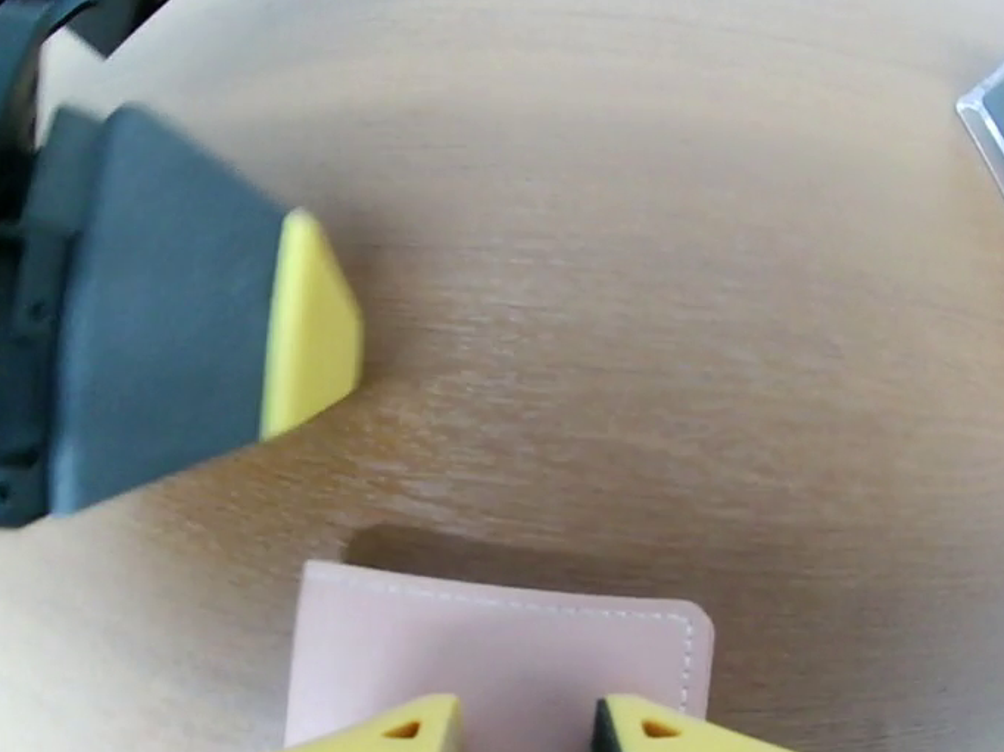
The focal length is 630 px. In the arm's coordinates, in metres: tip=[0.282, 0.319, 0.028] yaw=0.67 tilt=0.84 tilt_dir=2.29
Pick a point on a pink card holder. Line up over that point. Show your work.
Pink card holder: pixel (468, 630)
Where the gripper would land: (568, 696)
Offset right in the image ≈ -0.018 m
Offset up in the image ≈ 0.011 m
Image right, in the arm's axes = (cos(yaw), sin(yaw)) = (cos(0.67), sin(0.67)) = (0.784, 0.621)
Image up, in the arm's axes = (-sin(yaw), cos(yaw)) = (-0.621, 0.784)
Move = offset right · image right + offset up · image up = -0.018 · (0.784, 0.621) + 0.011 · (-0.621, 0.784) = (-0.021, -0.003) m
Target = tip + move = (0.282, 0.319) + (-0.021, -0.003) = (0.261, 0.316) m
Length of the move = √((-0.021)² + (-0.003)²) = 0.021 m
Lined up before moving (within 0.02 m)? 0.021 ≥ 0.02, so no
